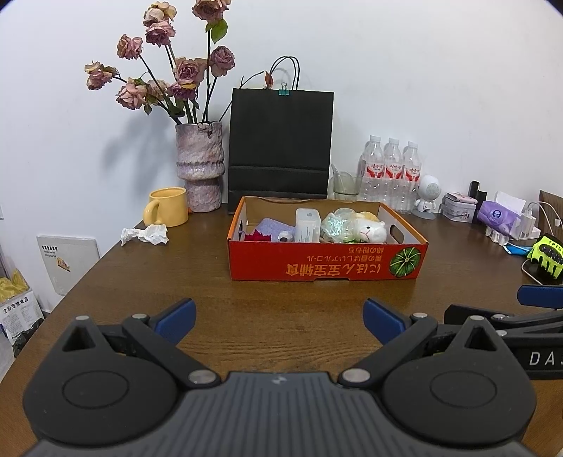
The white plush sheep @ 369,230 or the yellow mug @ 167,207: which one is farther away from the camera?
The yellow mug is further away.

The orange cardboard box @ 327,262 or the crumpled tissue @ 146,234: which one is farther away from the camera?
The crumpled tissue is further away.

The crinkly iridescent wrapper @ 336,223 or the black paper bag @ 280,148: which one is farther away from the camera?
The black paper bag is further away.

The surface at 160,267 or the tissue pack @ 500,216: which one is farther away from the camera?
The tissue pack @ 500,216 is further away.

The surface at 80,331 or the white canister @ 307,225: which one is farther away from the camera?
The white canister @ 307,225 is further away.

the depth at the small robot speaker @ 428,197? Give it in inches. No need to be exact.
About 29 in.

